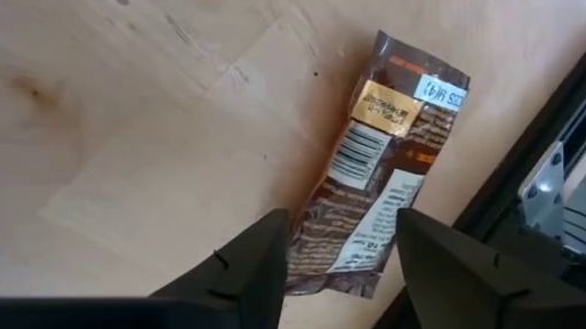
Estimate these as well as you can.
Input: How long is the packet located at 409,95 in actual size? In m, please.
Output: around 0.109 m
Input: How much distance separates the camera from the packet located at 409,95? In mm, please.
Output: Close to 140 mm.
